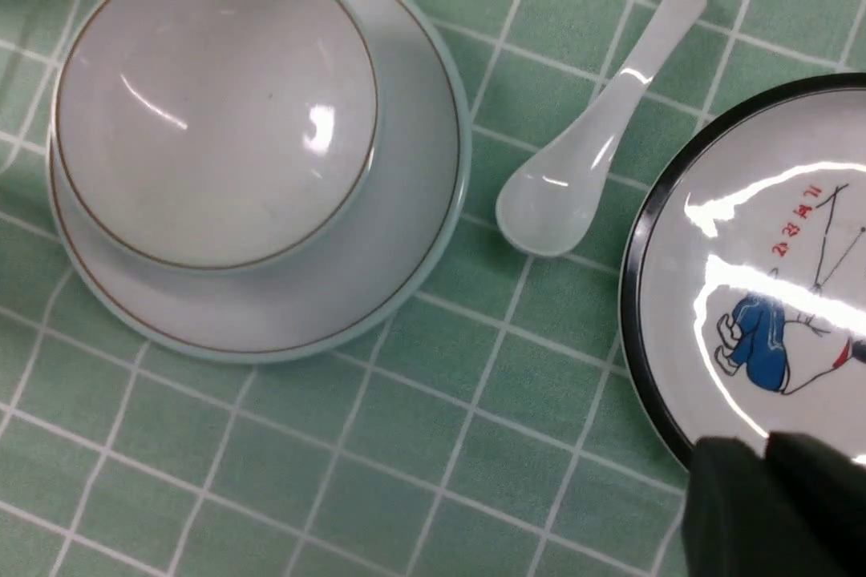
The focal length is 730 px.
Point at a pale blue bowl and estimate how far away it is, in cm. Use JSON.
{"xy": [215, 127], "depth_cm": 28.1}
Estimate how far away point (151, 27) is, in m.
0.28
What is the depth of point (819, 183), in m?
0.31
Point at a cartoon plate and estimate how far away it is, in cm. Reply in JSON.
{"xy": [823, 265], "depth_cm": 31.1}
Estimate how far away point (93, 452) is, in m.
0.32
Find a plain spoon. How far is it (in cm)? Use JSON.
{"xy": [584, 160], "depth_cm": 31.2}
